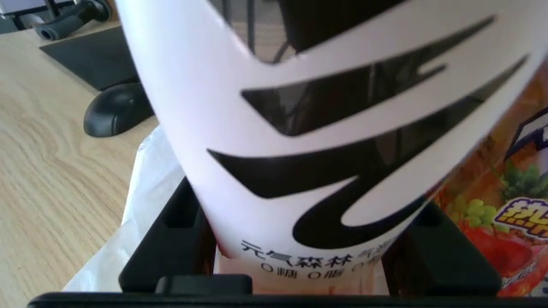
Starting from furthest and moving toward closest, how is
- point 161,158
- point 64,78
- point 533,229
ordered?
point 64,78 → point 161,158 → point 533,229

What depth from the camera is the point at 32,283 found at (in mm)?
169

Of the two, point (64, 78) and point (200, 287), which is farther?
point (64, 78)

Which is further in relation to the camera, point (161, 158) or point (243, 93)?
point (161, 158)

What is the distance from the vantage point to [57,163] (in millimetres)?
252

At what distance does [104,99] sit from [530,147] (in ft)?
1.059

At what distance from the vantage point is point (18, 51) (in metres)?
0.473

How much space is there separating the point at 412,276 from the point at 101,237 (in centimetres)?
19.6

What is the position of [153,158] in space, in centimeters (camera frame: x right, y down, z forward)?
(-6.6, 0.2, 15.6)

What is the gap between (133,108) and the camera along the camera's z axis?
0.282m

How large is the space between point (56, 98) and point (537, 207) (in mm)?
445

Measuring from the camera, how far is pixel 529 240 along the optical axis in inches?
4.07

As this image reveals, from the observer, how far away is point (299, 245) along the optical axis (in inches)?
2.56

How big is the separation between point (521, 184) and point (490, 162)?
1.1 cm

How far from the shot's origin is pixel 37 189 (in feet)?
0.748

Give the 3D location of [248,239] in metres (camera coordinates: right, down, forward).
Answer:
(-0.006, 0.021, 0.069)

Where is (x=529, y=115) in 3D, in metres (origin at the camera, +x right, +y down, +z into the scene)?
(0.077, -0.012, 0.083)

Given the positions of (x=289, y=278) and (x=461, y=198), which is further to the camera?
(x=461, y=198)

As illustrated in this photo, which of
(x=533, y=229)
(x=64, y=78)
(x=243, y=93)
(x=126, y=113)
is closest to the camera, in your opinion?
(x=243, y=93)

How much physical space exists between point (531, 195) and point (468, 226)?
2.8cm

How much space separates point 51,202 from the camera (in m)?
0.217

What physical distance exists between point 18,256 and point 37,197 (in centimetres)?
5.5

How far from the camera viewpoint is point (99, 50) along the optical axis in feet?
1.430
